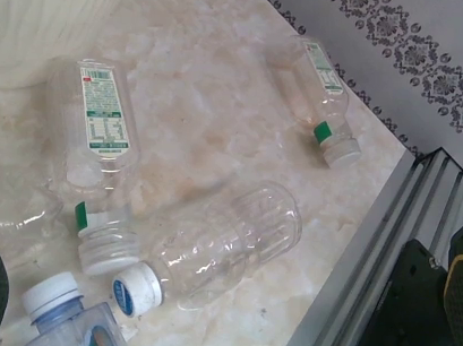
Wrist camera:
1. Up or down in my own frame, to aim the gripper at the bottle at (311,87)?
down
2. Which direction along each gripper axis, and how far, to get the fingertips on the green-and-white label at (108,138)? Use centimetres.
left: 8.5, down: 8.8 and forward: 21.3
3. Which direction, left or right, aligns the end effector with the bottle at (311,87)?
right
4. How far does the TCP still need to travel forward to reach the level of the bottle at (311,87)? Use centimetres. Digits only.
41.3
